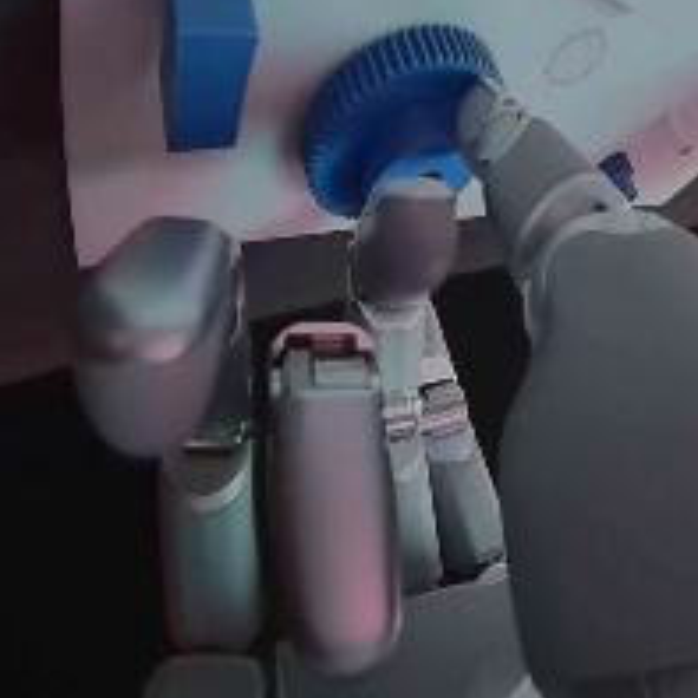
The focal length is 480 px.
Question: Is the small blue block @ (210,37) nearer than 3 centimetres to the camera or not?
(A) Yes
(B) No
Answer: B

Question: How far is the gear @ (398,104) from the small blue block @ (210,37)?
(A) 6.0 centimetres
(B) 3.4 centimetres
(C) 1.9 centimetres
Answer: A

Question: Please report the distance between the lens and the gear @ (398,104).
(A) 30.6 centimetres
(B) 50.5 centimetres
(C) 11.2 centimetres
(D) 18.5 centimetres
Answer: C

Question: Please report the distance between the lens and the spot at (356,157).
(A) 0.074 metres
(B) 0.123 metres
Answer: B

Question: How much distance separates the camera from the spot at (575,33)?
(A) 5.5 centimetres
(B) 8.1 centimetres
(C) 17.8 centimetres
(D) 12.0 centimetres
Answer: D

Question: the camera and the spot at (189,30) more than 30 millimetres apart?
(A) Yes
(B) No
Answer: A

